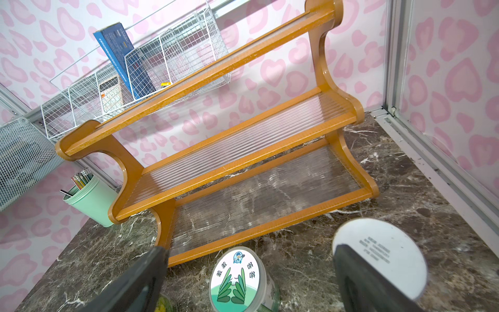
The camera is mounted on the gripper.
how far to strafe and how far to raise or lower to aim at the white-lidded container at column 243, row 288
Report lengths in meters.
left: 0.007 meters, down: 0.167 meters

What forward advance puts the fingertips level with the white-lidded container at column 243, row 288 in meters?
about 0.074 meters

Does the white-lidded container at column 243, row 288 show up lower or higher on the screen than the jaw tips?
lower

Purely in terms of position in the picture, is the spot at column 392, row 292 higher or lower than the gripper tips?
lower

